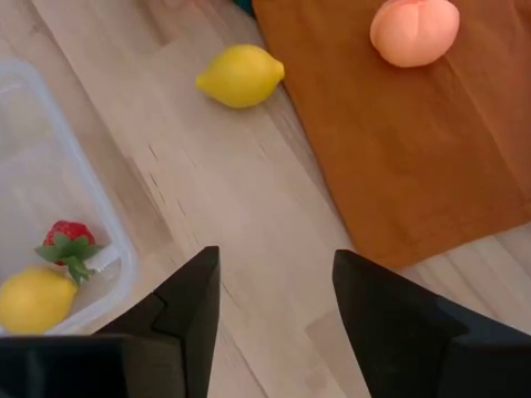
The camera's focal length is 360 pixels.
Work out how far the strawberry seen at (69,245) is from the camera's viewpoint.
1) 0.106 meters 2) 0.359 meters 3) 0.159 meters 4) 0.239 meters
4
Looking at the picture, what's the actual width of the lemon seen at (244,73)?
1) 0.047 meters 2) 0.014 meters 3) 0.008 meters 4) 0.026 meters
1
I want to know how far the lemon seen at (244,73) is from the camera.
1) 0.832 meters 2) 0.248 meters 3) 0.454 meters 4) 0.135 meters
2
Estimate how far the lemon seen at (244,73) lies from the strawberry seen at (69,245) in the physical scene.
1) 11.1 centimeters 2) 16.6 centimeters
2
